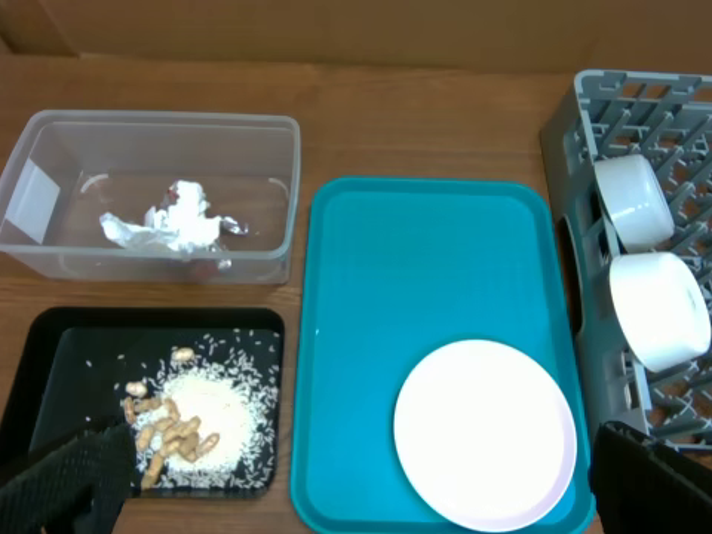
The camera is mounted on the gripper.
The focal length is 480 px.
Where is the cup at pixel (x=660, y=306) left-right relative to the gripper fingers, and how far? Right 10.3 in.
